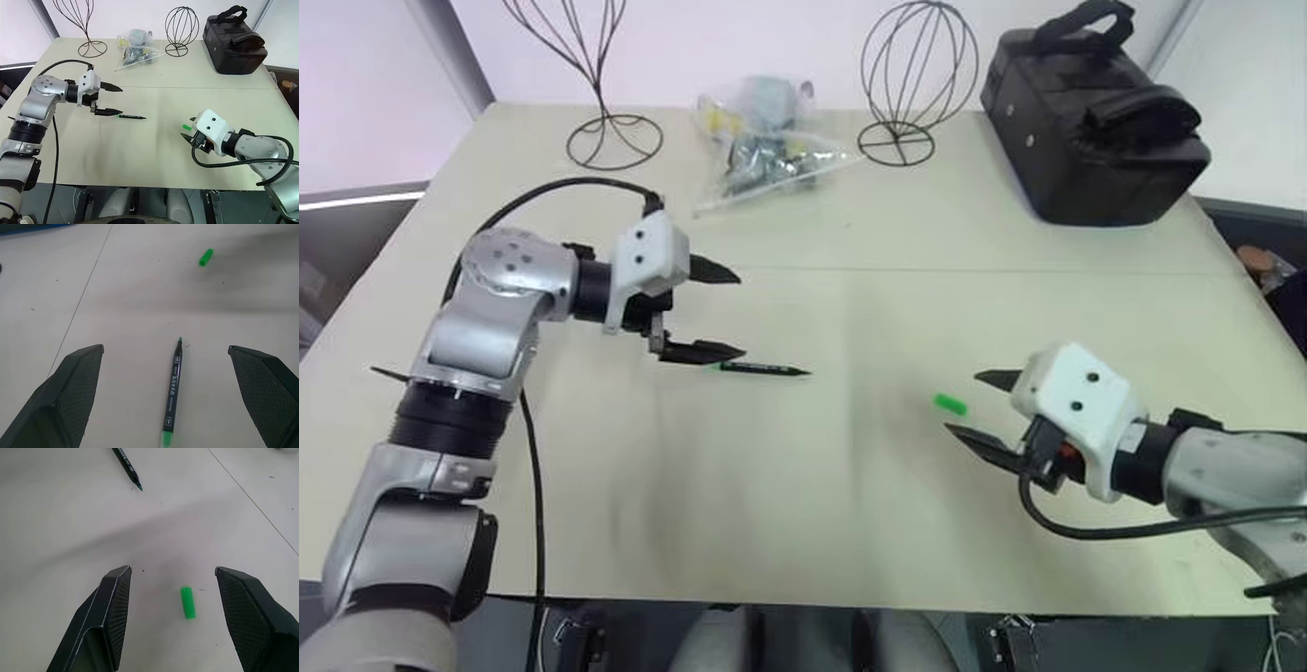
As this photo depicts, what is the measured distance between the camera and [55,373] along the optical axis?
0.068 metres

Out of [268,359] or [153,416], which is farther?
[153,416]

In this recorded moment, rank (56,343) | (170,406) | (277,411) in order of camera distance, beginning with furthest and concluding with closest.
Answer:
(56,343), (170,406), (277,411)

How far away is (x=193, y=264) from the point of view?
11.25 inches

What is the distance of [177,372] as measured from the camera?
0.654ft

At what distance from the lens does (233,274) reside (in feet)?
0.845

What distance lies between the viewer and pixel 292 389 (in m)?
0.061

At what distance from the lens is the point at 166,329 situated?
23.7 cm

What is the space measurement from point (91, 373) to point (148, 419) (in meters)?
0.128

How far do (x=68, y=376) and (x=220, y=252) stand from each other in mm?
300

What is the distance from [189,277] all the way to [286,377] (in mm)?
233

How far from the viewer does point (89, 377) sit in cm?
8.2

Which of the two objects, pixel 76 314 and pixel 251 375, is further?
pixel 76 314

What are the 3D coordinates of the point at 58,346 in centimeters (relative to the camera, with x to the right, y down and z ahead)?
(-13.5, 1.4, 27.0)

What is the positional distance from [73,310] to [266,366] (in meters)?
0.291

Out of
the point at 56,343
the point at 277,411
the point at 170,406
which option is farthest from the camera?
the point at 56,343

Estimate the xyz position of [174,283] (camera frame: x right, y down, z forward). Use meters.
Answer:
(0.036, -0.080, 0.275)

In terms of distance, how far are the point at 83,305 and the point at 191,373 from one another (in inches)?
8.11

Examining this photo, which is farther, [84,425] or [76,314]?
[76,314]

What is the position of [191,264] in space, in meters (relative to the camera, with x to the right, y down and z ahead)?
(0.065, -0.113, 0.287)

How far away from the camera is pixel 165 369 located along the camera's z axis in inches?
8.37

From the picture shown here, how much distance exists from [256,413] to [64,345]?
0.842ft

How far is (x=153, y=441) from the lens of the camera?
0.588 feet
